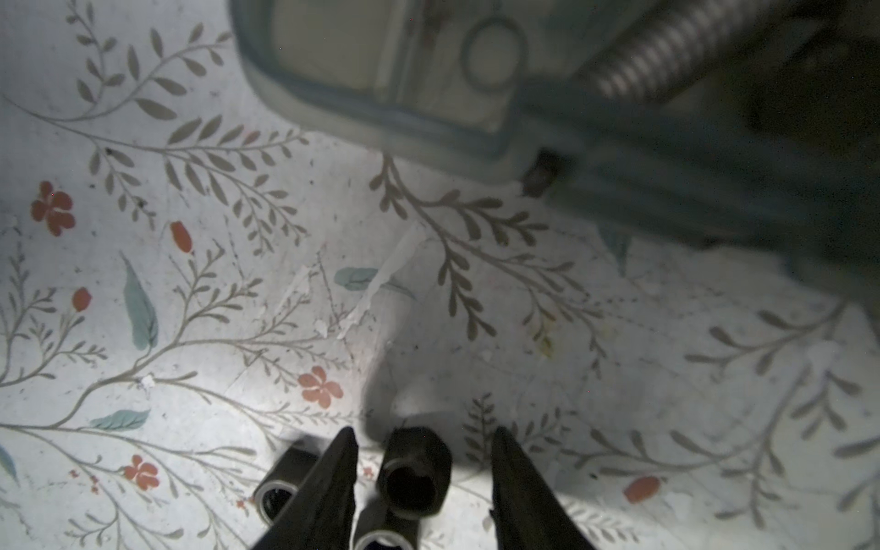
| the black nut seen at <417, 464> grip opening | 21 millimetres |
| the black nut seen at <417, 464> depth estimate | 90 millimetres |
